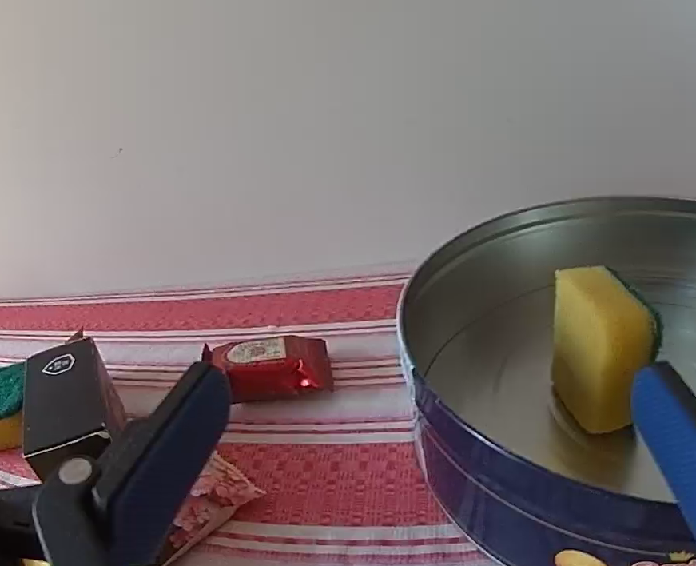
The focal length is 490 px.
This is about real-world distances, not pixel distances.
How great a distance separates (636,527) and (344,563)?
0.381ft

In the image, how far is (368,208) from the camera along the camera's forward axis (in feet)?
1.273

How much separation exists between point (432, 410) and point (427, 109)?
25.6cm

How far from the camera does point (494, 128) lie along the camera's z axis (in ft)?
1.139

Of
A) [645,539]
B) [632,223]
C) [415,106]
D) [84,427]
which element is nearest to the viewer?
[645,539]

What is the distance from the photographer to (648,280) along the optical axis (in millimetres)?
256

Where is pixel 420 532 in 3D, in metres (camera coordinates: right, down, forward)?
(0.026, 0.103, 0.184)

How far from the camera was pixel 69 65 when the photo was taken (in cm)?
35.8

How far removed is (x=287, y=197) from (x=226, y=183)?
0.174 ft

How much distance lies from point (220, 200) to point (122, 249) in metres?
0.120

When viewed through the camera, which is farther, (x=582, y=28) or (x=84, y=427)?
(x=582, y=28)

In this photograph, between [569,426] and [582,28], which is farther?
[582,28]

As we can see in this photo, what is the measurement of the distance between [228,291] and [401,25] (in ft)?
0.851

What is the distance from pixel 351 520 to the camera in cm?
19.6

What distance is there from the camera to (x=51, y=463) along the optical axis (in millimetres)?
180

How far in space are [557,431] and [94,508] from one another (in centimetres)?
19.8

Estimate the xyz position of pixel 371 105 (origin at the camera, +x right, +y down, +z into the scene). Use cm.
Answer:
(1.5, -13.1, 34.9)

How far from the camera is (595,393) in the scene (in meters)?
0.182

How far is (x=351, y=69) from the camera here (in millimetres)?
337

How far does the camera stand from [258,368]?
0.268 meters

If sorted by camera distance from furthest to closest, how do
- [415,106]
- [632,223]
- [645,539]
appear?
1. [415,106]
2. [632,223]
3. [645,539]

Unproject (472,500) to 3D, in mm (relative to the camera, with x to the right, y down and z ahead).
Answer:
(40, 76, 154)
